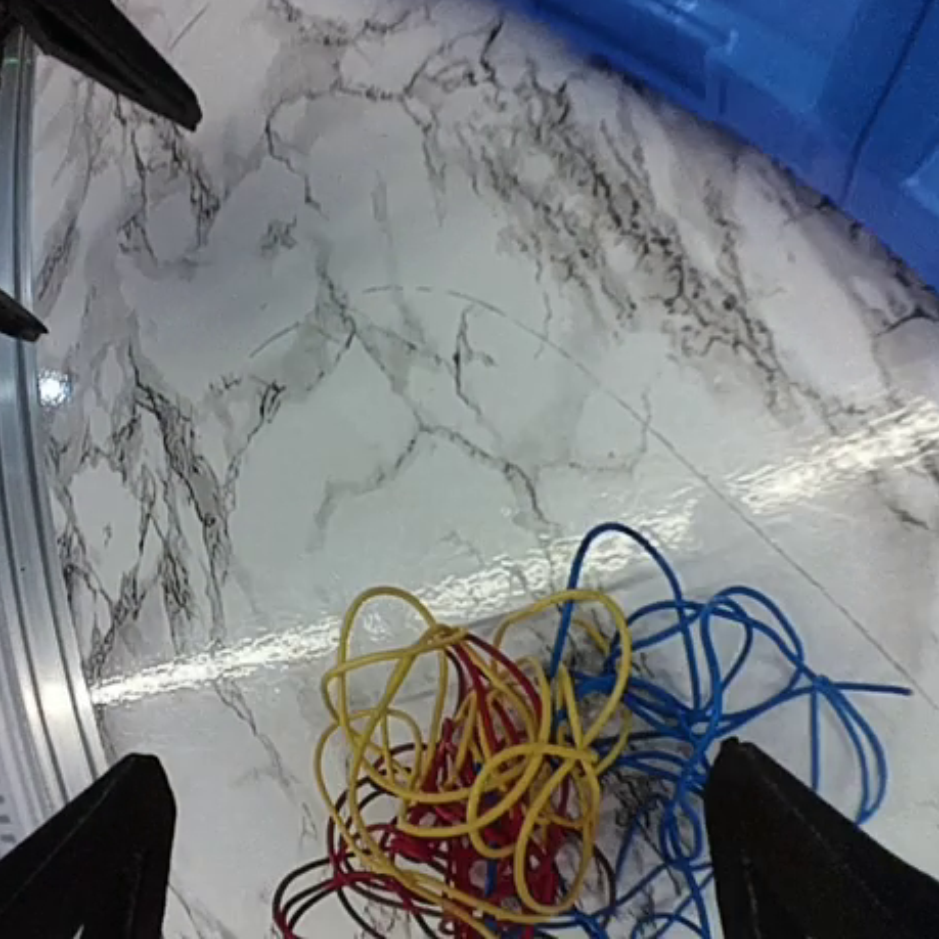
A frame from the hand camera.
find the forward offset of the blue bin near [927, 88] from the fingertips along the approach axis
5.7cm along the approach axis.
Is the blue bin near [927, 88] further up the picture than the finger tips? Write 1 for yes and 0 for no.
1.
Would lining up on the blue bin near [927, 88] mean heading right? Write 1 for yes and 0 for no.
1
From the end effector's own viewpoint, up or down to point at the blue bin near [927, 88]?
Move the hand up.
